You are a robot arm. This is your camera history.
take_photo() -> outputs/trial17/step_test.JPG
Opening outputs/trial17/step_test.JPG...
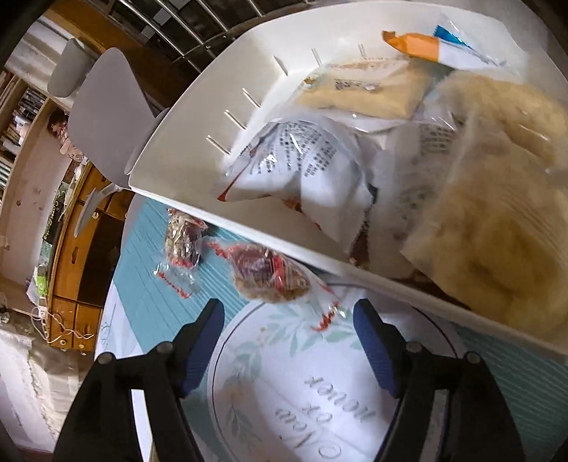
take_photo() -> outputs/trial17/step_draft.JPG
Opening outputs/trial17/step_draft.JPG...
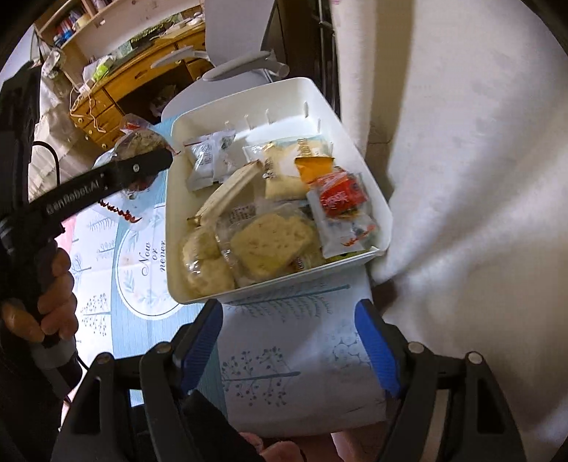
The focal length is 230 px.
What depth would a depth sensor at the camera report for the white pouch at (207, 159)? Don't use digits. Thirty centimetres
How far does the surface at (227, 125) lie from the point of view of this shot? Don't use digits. Thirty-six centimetres
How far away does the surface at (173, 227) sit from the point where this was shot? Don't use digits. Twenty-three centimetres
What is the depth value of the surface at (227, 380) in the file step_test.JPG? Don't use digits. Fourteen centimetres
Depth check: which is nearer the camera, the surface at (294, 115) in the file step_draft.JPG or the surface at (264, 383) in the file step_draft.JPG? The surface at (264, 383) in the file step_draft.JPG
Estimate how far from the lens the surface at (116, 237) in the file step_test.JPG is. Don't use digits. One hundred twenty-three centimetres
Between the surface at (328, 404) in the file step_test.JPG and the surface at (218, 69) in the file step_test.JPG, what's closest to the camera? The surface at (328, 404) in the file step_test.JPG
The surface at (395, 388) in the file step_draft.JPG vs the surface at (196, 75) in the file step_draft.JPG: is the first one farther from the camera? No
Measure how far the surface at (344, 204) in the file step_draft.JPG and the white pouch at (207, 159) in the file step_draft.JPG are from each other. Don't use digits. Twenty centimetres
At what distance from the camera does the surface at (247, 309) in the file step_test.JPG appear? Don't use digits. Fifteen centimetres
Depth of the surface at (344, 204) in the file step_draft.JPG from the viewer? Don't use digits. Twenty-two centimetres
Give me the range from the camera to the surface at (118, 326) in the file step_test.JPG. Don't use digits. Twenty-four centimetres
